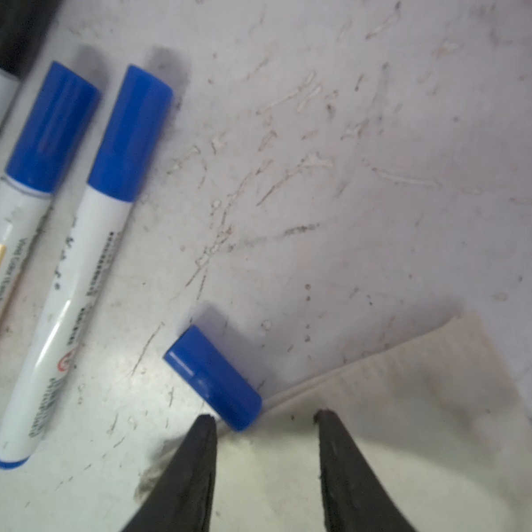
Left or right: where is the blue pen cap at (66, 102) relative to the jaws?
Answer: Left, judging by the image.
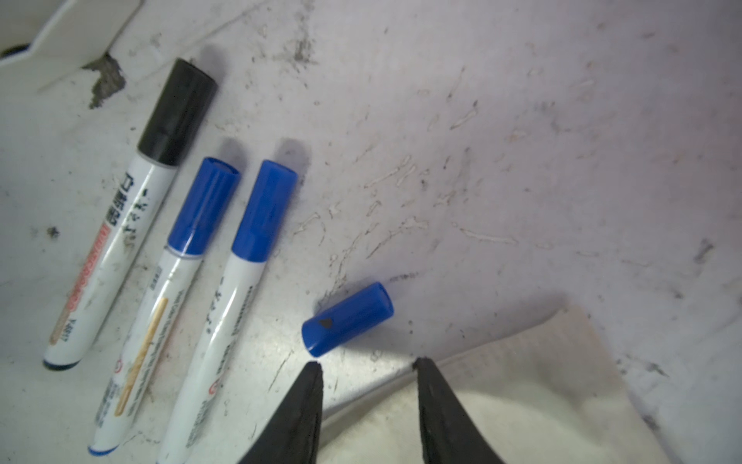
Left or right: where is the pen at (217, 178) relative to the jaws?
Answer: Left, judging by the image.
